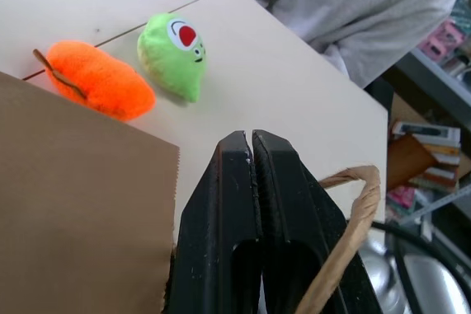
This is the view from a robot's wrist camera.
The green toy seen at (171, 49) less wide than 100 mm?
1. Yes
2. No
1
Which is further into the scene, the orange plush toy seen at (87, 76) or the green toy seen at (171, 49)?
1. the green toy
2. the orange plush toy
1
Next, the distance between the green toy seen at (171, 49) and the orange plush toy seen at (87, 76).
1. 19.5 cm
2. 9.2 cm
2
